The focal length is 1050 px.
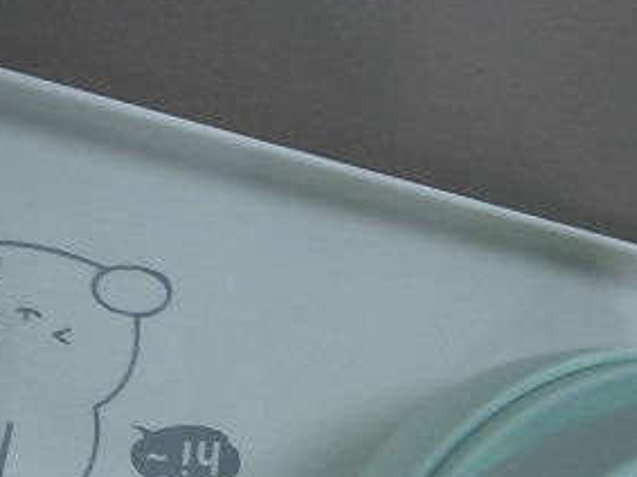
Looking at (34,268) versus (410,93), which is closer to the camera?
(34,268)

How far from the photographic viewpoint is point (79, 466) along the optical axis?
245 mm

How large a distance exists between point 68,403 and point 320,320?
0.220ft

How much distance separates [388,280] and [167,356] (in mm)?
62

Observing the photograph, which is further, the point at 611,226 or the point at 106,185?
the point at 611,226

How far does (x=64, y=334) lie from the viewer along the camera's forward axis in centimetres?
24.1

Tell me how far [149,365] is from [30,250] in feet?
0.132

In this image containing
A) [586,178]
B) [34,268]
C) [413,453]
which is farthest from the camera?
[586,178]

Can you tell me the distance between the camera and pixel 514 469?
21.3cm

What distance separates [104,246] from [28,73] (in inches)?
1.71

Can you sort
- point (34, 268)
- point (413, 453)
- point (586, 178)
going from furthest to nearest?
point (586, 178) > point (413, 453) > point (34, 268)

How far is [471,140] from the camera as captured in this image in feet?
0.925

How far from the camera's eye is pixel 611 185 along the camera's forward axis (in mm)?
301

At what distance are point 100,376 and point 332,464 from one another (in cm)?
6.7

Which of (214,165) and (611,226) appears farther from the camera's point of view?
(611,226)

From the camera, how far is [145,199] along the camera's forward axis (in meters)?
0.247

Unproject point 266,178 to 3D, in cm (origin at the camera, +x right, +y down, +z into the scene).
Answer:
(-1.3, -1.5, 25.8)

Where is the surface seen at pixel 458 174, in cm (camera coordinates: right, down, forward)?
(3.6, -1.7, 28.1)

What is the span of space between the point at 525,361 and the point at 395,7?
0.101 m

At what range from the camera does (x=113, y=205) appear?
9.61 inches

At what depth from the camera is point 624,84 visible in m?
0.300

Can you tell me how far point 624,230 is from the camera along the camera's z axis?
0.996 feet

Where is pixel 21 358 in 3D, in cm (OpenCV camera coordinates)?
(-6.9, 2.8, 23.8)
